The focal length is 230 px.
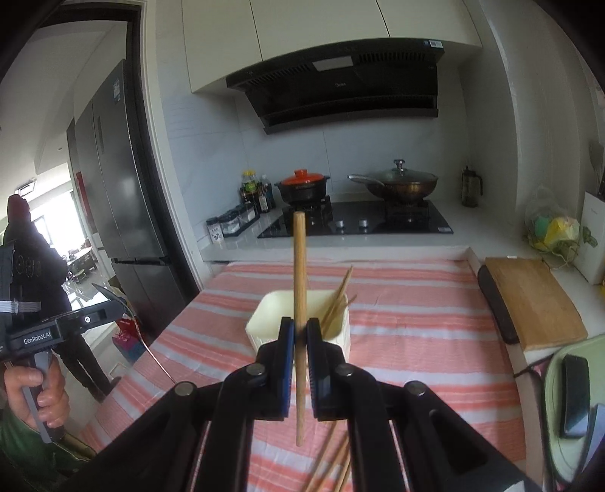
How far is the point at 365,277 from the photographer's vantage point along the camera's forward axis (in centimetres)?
65.6

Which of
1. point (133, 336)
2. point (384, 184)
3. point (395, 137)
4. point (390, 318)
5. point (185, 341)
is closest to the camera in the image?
point (390, 318)

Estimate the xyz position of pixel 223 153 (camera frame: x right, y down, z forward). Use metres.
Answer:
(-0.392, -0.563, 1.078)

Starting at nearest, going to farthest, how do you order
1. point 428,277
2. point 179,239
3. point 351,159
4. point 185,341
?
point 185,341 → point 428,277 → point 179,239 → point 351,159

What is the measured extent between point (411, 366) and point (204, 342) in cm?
47.4

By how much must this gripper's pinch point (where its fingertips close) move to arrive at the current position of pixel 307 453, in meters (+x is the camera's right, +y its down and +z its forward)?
(0.013, 0.257, 0.136)

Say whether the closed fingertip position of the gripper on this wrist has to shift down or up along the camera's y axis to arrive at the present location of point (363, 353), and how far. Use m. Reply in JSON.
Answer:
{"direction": "down", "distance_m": 0.145}

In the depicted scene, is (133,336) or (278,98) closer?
(278,98)

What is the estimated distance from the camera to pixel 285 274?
0.755 metres

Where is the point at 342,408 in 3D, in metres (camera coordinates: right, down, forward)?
(0.015, 0.049, 0.065)

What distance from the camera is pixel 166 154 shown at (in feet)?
2.397

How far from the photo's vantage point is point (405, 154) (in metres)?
1.008

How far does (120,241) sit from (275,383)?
1.490 m

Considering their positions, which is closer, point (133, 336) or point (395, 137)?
point (395, 137)

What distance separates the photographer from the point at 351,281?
65.3 cm

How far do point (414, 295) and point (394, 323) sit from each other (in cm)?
11.5

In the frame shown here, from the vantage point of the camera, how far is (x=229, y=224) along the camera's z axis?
1004mm

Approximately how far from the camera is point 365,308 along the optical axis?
1.774ft

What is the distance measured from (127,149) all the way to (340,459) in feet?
4.092

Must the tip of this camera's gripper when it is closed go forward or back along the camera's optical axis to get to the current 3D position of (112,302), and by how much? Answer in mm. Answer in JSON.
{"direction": "forward", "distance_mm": 32}

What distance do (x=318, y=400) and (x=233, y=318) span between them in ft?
1.866

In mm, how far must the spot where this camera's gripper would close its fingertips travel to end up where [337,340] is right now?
218

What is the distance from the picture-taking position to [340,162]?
3.745ft

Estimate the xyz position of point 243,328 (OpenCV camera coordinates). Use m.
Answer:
(-0.137, 0.167, 0.552)

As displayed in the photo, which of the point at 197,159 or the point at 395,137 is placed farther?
the point at 395,137

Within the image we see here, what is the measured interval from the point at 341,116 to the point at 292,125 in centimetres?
25.2

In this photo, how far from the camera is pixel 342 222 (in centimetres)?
85.0
